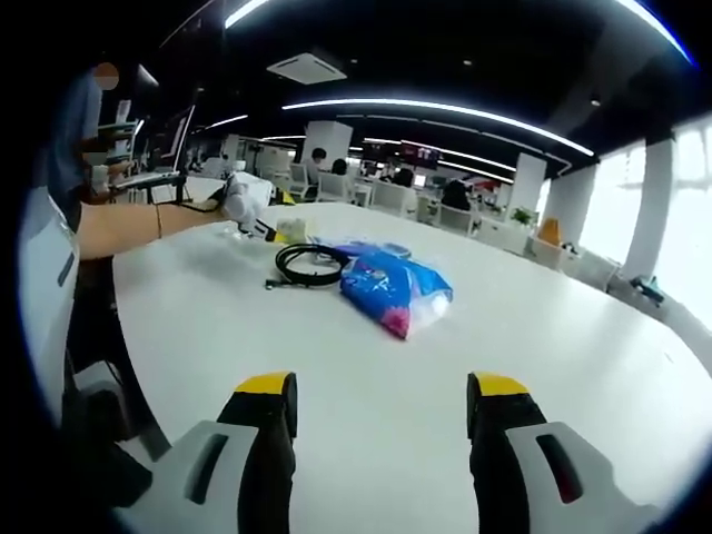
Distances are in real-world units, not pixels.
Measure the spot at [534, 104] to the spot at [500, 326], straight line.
Somewhere around 4.248 metres.

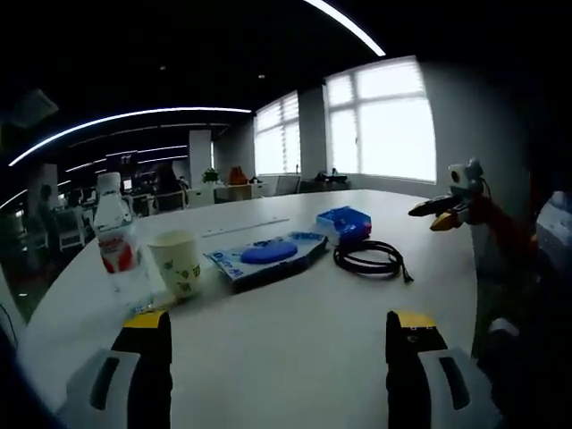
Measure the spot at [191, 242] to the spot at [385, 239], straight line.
Somewhere around 0.415 metres.

